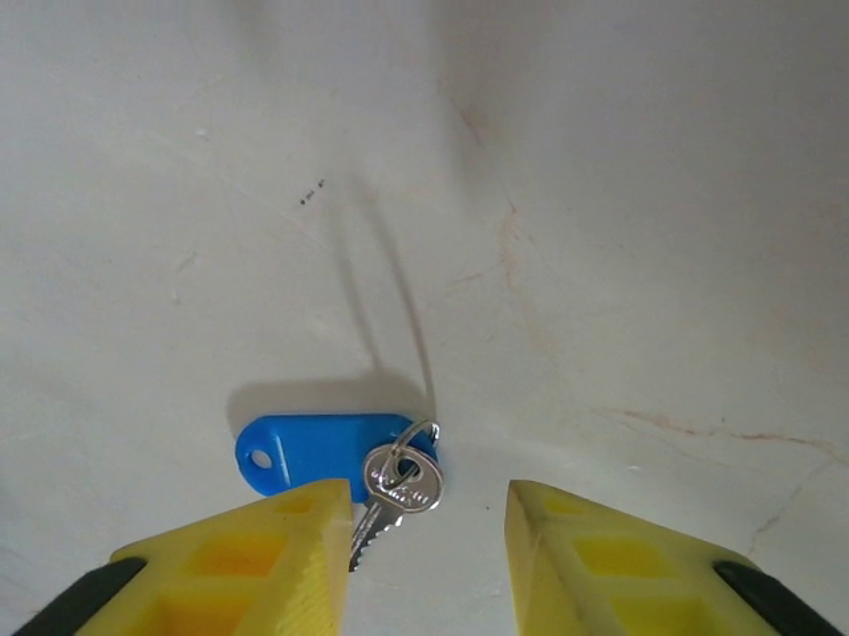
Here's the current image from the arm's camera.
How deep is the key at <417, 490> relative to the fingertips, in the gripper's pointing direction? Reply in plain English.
To be level with the key at <417, 490>, the gripper must still advance 0.015 meters.
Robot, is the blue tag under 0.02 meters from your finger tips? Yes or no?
No.
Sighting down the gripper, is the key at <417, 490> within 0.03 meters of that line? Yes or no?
Yes.
